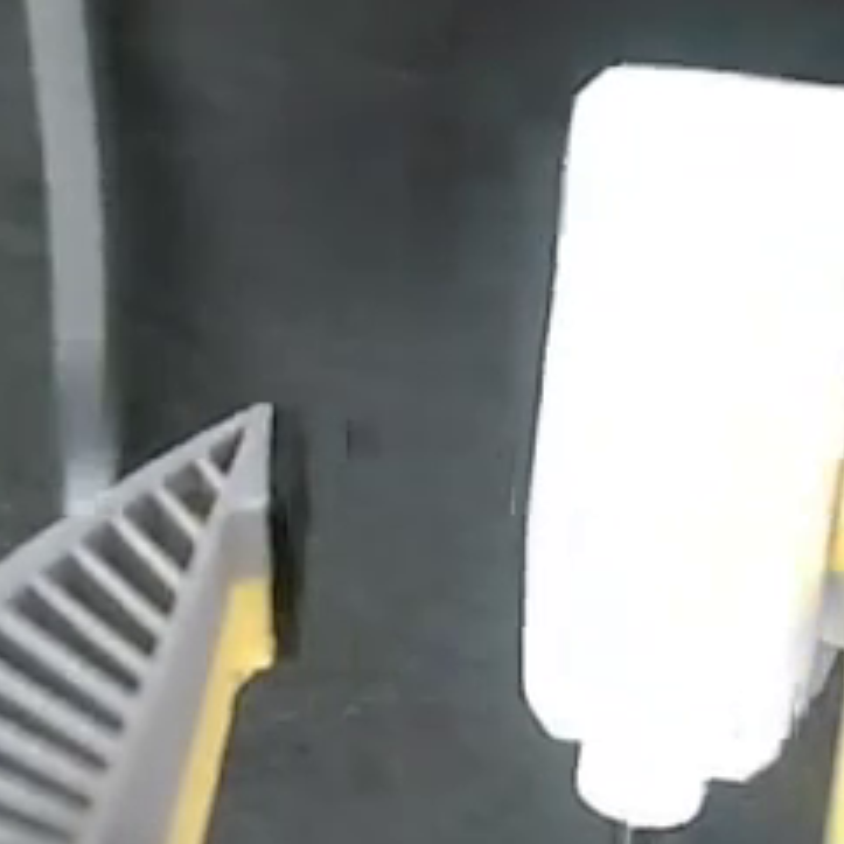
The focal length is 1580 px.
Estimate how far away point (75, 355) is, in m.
0.152
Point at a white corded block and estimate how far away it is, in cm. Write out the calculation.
Pixel: (733, 208)
Endpoints: (538, 433), (841, 467)
Apparent size = sqrt((841 - 538)^2 + (467 - 433)^2) = 305 px
Physical size: about 2.3 cm
Distance from the camera = focal length * physical size / apparent size = 1580 * 2.3 / 305 = 11.9 cm
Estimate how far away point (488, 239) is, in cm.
14.1
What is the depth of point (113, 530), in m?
0.109
